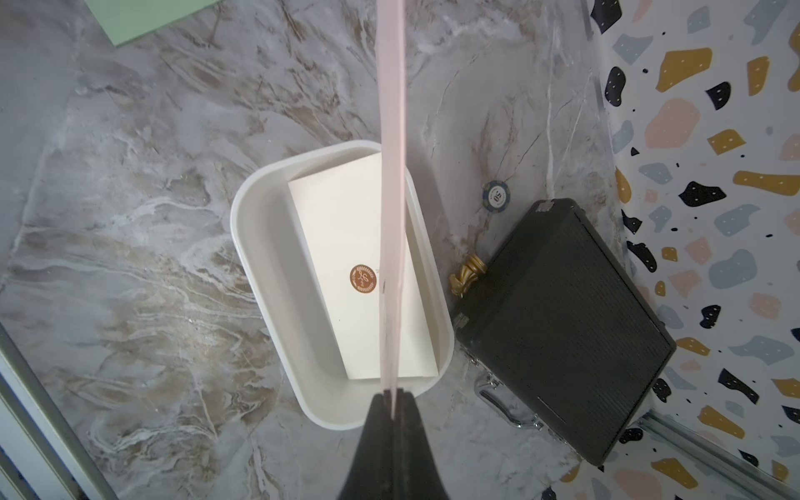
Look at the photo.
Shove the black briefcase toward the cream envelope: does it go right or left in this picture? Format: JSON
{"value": "left"}
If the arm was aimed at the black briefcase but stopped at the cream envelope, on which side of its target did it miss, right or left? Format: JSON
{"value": "left"}
